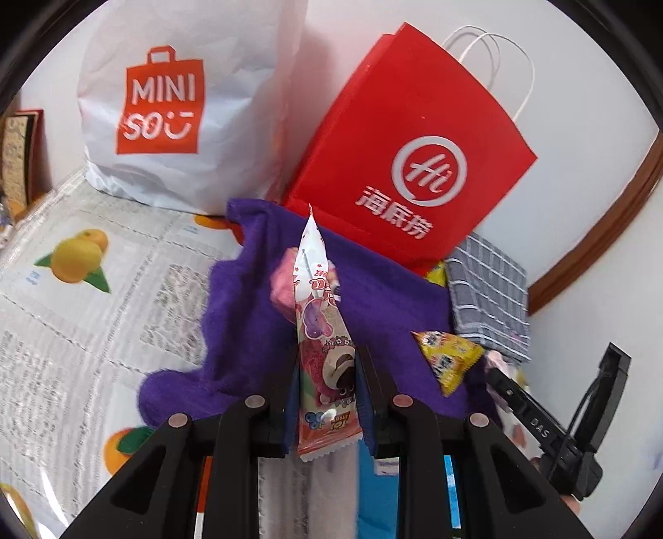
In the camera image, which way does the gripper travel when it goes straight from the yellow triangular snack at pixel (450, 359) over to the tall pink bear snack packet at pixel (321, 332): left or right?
Left.
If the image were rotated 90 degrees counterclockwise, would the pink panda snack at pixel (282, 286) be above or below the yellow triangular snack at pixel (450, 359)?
Below.
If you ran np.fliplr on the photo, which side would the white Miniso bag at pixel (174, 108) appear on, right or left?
Right.
